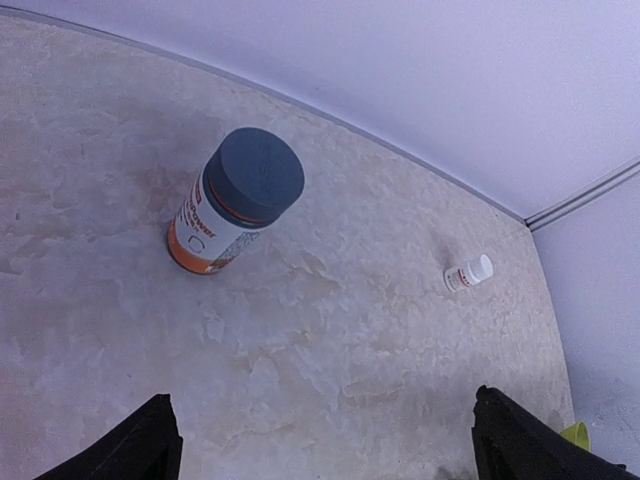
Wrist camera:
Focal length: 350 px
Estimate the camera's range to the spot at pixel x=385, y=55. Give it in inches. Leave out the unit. 15.2
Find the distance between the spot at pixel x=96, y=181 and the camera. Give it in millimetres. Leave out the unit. 225
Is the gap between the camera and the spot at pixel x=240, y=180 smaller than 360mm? yep
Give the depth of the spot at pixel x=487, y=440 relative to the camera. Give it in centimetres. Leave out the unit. 8.3
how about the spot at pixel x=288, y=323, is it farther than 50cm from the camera nope
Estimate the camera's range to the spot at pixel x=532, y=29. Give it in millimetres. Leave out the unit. 335
